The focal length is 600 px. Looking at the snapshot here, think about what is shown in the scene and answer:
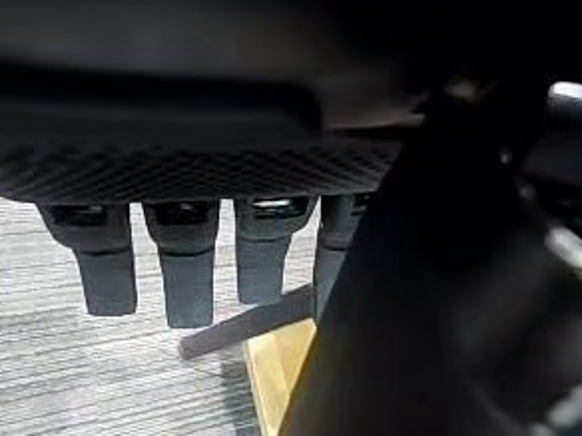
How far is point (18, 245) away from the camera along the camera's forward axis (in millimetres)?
586

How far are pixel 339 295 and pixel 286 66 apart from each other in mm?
27

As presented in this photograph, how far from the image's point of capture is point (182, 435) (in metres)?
0.638

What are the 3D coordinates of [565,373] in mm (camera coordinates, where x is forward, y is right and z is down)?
(54, 23, 13)

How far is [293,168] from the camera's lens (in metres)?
0.081

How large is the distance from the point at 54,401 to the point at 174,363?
0.440ft

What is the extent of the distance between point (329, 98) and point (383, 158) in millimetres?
19

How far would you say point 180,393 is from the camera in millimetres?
647

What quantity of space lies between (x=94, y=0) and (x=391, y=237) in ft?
0.123

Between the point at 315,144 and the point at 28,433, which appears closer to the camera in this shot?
the point at 315,144

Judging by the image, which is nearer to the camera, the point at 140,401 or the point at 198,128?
the point at 198,128

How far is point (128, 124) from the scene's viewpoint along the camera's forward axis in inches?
2.52

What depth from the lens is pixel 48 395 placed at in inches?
22.37

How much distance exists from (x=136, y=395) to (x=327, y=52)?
0.617 meters

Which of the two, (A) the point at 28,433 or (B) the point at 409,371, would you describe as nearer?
(B) the point at 409,371

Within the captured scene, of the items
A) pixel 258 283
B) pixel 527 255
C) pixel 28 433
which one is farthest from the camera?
pixel 28 433

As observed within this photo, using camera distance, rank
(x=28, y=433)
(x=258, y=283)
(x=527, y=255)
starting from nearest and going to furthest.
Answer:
(x=527, y=255), (x=258, y=283), (x=28, y=433)

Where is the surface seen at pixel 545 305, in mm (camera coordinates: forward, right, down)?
(55, 22, 8)

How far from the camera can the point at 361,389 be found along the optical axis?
6.5 centimetres

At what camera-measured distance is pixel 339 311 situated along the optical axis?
0.071 metres

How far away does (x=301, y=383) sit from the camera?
0.077 metres

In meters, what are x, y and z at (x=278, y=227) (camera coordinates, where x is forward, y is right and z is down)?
(0.133, -0.003, 0.002)
